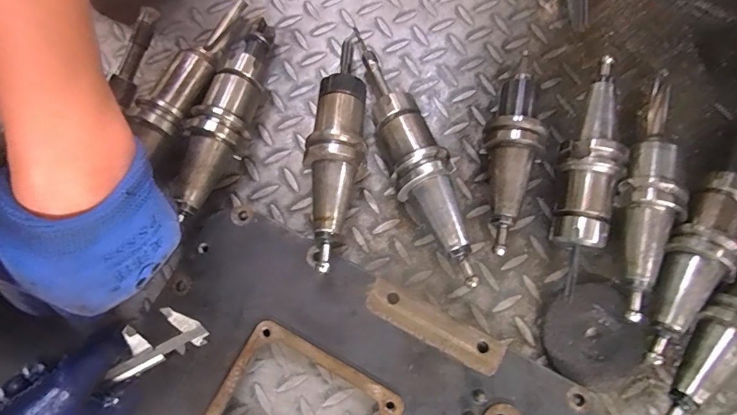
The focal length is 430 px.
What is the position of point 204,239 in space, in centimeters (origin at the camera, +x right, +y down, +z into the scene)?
(-15.8, 3.1, 41.3)

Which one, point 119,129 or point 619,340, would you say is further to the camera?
point 619,340

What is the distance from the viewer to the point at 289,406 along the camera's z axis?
15.27 inches

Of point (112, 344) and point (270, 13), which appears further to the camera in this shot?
point (270, 13)

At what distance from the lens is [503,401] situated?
364mm

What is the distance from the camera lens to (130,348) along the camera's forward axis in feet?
1.064

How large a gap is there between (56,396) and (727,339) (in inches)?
19.73

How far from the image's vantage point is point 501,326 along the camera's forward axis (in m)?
0.402

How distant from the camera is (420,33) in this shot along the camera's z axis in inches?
19.25

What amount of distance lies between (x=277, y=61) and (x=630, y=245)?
40.7cm

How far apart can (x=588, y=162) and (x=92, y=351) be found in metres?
0.429

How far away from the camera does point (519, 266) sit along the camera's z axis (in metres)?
0.419

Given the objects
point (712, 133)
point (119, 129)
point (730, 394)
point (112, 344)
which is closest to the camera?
point (119, 129)

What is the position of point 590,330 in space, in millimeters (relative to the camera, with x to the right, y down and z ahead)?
(206, 114, 397)

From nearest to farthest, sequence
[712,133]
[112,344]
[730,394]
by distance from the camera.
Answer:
[112,344]
[730,394]
[712,133]

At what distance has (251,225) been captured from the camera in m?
0.414

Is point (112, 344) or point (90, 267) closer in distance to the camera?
point (90, 267)

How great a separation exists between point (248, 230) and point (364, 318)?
140 millimetres

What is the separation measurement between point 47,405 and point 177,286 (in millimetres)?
143

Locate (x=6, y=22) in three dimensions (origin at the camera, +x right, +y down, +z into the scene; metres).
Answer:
(-0.177, -0.090, 0.209)

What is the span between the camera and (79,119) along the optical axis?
0.220m

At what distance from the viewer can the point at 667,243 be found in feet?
1.274

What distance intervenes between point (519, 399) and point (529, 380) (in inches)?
0.72
